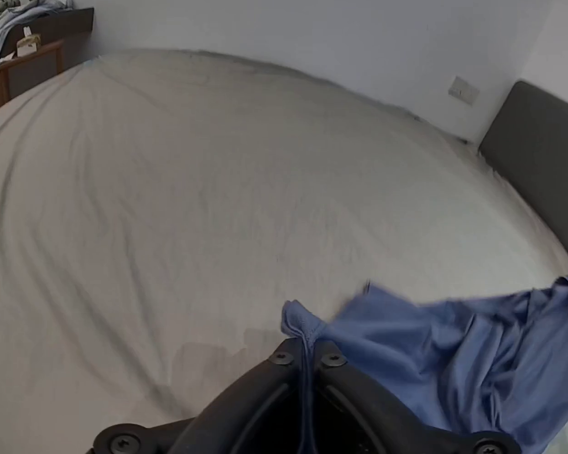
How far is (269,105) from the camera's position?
674 mm

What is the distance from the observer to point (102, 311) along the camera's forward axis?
20.9cm

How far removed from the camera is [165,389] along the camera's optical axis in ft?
0.590

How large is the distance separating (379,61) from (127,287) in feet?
4.192

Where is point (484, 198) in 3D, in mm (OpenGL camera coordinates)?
(627, 92, -652)

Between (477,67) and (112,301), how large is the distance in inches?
62.92

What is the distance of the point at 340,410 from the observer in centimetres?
6.5

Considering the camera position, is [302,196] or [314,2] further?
[314,2]

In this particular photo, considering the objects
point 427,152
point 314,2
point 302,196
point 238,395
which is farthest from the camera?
point 314,2

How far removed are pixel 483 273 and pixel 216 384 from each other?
0.477 metres

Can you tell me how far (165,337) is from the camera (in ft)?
0.696

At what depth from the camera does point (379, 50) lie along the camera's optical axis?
3.153ft

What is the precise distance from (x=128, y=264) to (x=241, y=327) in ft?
0.459

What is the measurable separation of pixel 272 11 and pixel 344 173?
3.118 ft

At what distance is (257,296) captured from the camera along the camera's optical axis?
26.8cm

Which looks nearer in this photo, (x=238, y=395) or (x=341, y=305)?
(x=238, y=395)

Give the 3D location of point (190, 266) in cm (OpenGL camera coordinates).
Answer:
(-10.3, -4.3, -27.3)

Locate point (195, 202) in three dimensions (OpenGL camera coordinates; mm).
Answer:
(-121, 33, -342)

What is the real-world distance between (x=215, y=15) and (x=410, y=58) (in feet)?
3.063

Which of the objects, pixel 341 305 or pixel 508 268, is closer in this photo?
pixel 341 305

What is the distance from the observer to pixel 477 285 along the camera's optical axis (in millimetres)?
360

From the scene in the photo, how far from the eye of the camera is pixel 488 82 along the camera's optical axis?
3.060 feet

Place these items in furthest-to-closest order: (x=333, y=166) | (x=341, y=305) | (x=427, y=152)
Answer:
(x=427, y=152)
(x=333, y=166)
(x=341, y=305)
